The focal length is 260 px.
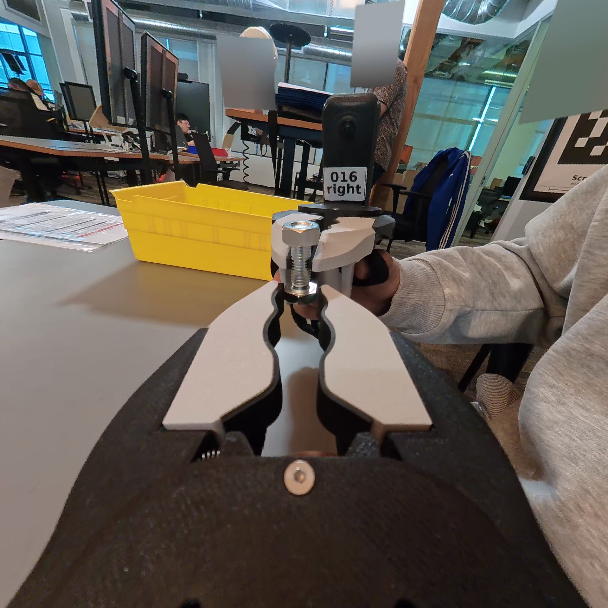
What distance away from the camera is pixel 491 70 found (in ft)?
13.276

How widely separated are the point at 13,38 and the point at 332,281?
29.618 ft

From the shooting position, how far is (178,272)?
1.298 feet

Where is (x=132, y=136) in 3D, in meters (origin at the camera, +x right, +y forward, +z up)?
(-1.652, 2.456, 1.619)

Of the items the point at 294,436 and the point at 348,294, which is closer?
the point at 348,294

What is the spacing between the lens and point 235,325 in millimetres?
96

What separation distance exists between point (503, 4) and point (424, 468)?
4362mm

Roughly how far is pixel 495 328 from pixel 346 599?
13.82 inches

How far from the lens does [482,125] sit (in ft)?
15.691

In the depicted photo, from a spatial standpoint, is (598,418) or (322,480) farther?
(598,418)

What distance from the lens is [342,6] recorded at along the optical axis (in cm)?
354.8

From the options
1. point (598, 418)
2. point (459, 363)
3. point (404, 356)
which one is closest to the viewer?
point (404, 356)

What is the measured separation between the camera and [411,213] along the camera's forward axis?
2.198 metres

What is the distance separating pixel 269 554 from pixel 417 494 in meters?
0.028

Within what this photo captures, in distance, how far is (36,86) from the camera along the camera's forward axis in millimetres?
3442

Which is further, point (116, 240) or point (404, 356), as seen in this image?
point (116, 240)

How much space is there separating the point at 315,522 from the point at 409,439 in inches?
1.11

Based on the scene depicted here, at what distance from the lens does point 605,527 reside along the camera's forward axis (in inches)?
5.46

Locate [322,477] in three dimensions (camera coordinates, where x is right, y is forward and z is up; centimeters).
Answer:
(0.4, 5.0, -3.4)

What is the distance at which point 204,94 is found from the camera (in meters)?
4.804

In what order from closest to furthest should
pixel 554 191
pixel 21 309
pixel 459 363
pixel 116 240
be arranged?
pixel 21 309
pixel 116 240
pixel 554 191
pixel 459 363

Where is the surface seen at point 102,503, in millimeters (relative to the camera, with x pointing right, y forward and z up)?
(-39, 50, -39)

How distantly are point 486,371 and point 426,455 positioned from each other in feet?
1.618
